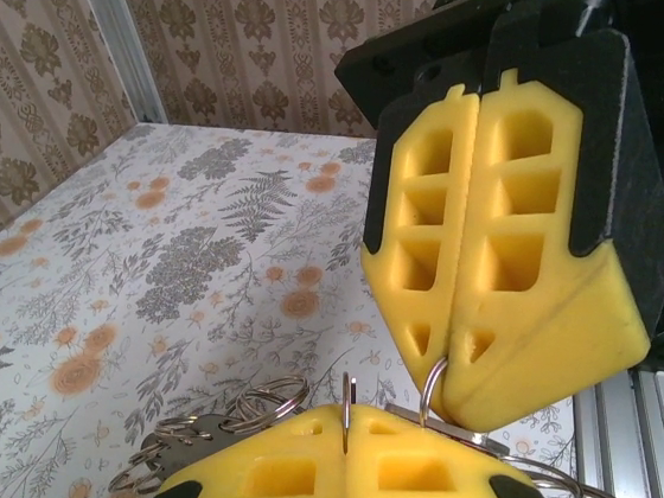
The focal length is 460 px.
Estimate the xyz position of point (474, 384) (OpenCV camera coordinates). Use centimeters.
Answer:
(2.5, 2.4, 7.9)

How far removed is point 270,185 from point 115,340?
0.291 m

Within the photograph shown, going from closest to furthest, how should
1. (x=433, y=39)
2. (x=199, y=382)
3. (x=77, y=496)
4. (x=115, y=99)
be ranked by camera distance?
1. (x=433, y=39)
2. (x=77, y=496)
3. (x=199, y=382)
4. (x=115, y=99)

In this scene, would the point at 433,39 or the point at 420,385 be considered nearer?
the point at 420,385

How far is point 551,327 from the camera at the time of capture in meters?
0.074

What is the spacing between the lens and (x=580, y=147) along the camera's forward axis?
7.6 cm

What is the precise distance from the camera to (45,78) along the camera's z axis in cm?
70.2

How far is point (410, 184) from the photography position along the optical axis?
3.89 inches

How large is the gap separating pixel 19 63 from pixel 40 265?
316 millimetres

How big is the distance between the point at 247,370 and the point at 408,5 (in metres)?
0.529

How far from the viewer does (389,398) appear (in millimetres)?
383

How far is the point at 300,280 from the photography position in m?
0.498

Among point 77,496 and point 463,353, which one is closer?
point 463,353

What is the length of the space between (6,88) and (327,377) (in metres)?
0.617

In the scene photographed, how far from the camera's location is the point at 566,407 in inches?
14.25

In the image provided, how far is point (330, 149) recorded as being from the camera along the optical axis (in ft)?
2.315

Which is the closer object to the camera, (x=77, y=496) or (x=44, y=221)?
(x=77, y=496)

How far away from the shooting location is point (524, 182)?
0.083 m

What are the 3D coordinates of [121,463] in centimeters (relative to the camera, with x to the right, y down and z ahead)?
(-16.7, 17.0, 36.2)

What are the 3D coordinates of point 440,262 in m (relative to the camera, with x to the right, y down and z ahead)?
(0.021, 0.003, 0.089)

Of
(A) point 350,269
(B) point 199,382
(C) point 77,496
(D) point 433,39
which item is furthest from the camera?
(A) point 350,269

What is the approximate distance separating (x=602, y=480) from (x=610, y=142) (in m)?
0.339

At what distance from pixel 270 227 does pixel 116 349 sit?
22.2 cm
